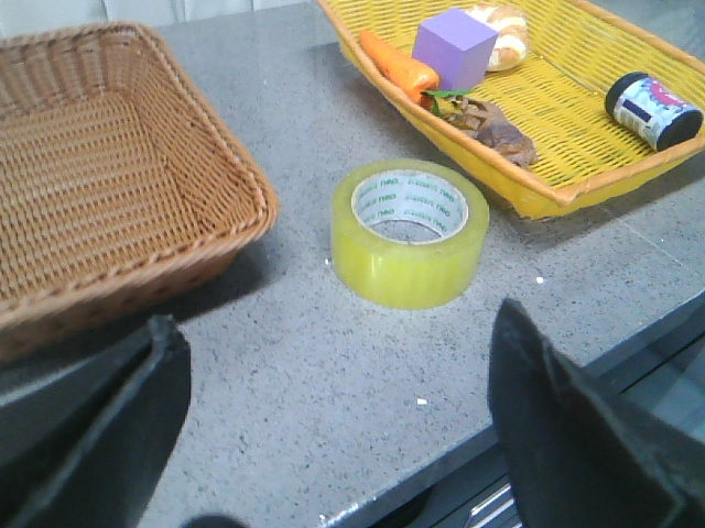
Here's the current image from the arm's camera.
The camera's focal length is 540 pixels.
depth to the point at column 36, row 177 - 43.7cm
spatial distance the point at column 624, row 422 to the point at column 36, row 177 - 47.1cm
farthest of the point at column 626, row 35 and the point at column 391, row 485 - the point at column 626, row 35
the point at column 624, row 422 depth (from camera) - 7.3cm
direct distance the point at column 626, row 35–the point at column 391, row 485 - 51.5cm
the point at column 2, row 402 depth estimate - 30.6cm
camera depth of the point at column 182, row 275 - 32.1cm
